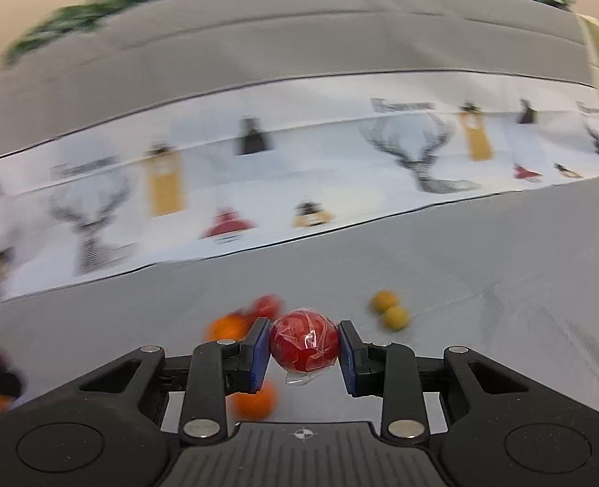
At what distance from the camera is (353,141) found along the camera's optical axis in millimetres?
614

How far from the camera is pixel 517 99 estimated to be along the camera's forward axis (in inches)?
24.79

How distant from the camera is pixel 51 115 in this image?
0.52 m

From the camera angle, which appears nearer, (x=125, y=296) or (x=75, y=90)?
(x=125, y=296)

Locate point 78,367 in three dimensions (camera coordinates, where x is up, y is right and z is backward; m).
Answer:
(-0.143, -0.256, -0.324)

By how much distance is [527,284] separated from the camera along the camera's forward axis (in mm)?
352

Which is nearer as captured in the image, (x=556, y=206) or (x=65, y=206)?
(x=556, y=206)

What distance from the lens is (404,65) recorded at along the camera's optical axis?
0.59 metres

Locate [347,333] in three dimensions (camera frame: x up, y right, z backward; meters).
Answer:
(-0.032, 0.017, -0.121)

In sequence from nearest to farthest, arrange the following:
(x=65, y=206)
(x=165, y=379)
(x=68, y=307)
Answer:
(x=165, y=379)
(x=68, y=307)
(x=65, y=206)

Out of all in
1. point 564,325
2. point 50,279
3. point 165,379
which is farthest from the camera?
point 50,279

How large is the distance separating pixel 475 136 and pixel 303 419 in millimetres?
641

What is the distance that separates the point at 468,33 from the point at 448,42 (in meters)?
0.07

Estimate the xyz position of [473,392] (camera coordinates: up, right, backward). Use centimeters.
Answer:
(-3.3, 3.9, -6.6)

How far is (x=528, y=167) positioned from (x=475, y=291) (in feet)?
1.55

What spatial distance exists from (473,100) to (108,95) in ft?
2.40

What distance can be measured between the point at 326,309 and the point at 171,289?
0.697 ft

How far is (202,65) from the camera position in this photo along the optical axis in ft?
1.81

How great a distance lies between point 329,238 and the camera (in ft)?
1.67

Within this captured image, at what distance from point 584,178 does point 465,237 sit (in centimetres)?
45.5

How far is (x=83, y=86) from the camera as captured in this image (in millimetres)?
525

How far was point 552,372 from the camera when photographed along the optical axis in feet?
0.80
